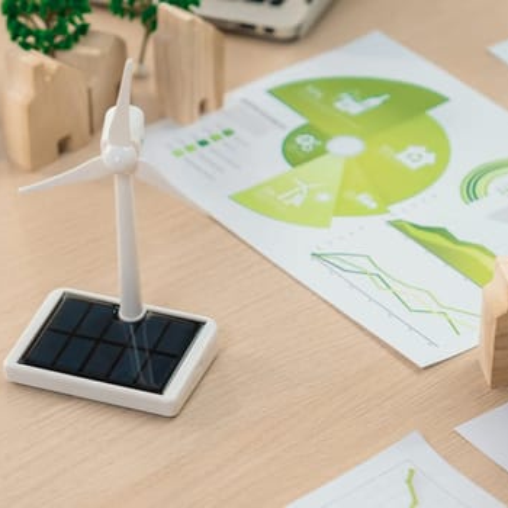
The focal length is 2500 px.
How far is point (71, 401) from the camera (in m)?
1.408
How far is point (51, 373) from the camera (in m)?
1.406
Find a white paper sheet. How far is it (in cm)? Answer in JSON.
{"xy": [375, 186], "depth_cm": 158.3}
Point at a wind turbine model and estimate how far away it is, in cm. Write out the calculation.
Location: (109, 324)
Opposite edges: (115, 402), (127, 63)
Size in the image = sqrt((127 - 115)**2 + (402 - 63)**2) = 339 px
Real size ~ 19.3 cm
Distance = focal length * real size / size in the image = 2500 * 19.3 / 339 = 142.3 cm
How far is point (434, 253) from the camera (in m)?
1.526
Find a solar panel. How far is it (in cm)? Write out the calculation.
Location: (111, 344)
Opposite edges: (34, 338), (186, 350)
Size in the image = sqrt((186 - 34)**2 + (350 - 338)**2) = 152 px
Real size ~ 8.7 cm
Distance = focal length * real size / size in the image = 2500 * 8.7 / 152 = 143.1 cm
